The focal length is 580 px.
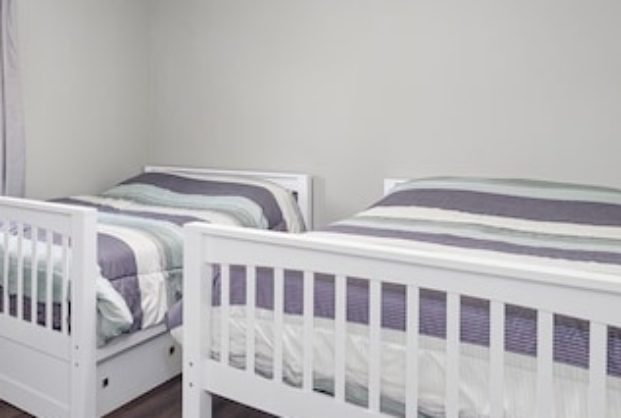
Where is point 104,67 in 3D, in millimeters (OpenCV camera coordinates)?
(-1425, -976, 3768)

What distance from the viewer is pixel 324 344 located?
1617 mm

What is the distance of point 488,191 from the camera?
9.22 ft

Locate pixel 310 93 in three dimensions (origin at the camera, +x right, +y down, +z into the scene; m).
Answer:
(-0.01, -0.73, 3.62)

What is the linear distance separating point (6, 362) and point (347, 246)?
161 cm

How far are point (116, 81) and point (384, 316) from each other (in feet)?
9.99

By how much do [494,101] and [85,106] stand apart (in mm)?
2489

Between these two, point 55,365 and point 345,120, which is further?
point 345,120

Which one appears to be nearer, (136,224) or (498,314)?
(498,314)

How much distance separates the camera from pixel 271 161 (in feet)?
12.5

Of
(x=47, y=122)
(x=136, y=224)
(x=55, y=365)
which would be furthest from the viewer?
(x=47, y=122)

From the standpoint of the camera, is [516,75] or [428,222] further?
[516,75]

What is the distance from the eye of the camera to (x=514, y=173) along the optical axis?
315 cm

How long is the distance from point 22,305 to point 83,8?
2200 millimetres

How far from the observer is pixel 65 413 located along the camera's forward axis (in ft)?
6.88

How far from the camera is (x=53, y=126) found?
11.2 ft

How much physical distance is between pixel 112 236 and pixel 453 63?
2017mm

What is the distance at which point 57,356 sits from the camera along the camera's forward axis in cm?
208

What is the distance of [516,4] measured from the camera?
305 cm

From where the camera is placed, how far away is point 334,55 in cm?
353

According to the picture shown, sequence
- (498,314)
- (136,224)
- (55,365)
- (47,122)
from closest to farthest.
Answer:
(498,314) → (55,365) → (136,224) → (47,122)

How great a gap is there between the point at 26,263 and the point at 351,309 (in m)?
1.34

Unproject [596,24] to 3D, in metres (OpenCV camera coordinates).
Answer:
(1.33, -0.89, 2.92)
